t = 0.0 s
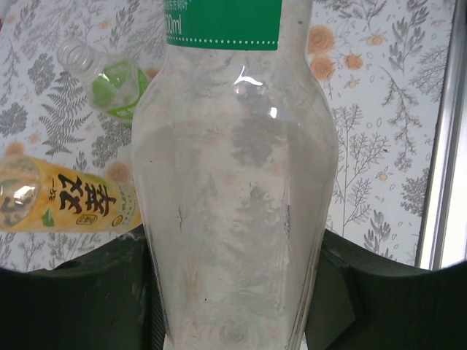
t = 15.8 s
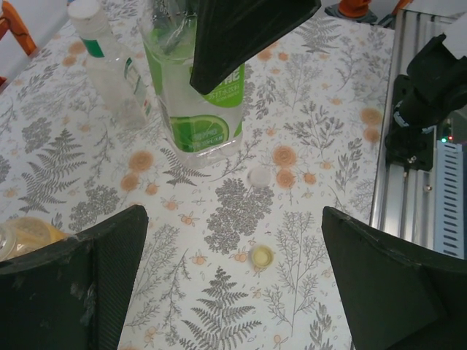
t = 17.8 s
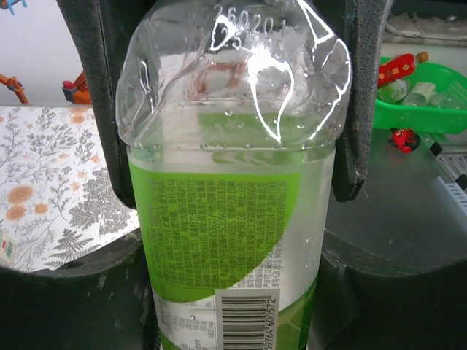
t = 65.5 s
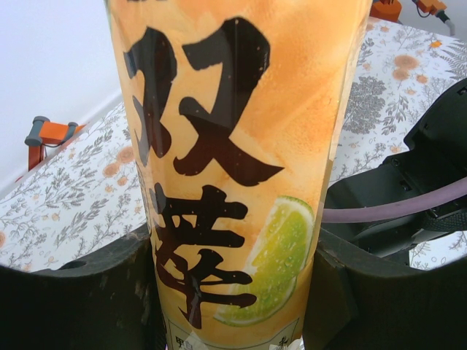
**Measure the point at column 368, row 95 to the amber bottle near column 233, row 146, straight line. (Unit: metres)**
0.575 m

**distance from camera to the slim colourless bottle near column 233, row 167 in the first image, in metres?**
0.071 m

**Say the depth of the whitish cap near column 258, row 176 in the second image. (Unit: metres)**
0.449 m

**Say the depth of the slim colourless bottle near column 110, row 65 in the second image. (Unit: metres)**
0.391 m

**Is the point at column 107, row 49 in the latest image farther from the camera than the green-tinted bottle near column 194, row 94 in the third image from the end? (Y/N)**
Y

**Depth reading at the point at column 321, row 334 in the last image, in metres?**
0.086 m

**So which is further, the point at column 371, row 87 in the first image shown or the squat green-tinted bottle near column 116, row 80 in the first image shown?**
The point at column 371, row 87 in the first image shown

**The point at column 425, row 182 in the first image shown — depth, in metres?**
0.308 m

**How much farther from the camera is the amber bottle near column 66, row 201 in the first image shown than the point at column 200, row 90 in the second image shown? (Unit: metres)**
0.071 m

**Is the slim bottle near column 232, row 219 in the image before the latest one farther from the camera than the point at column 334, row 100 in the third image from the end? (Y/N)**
N

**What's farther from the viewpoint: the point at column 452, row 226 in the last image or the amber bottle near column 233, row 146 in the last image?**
The point at column 452, row 226 in the last image

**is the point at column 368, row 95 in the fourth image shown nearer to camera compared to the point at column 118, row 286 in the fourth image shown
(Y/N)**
N

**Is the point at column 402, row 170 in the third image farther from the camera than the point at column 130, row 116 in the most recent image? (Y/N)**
Y

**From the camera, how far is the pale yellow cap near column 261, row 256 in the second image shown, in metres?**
0.403 m

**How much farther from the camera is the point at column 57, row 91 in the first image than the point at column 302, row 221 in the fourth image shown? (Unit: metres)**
0.380 m

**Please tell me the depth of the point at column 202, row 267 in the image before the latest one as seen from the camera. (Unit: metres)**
0.072 m

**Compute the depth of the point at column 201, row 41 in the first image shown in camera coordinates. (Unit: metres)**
0.067 m

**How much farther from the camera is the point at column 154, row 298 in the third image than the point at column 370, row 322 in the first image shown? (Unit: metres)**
0.027 m

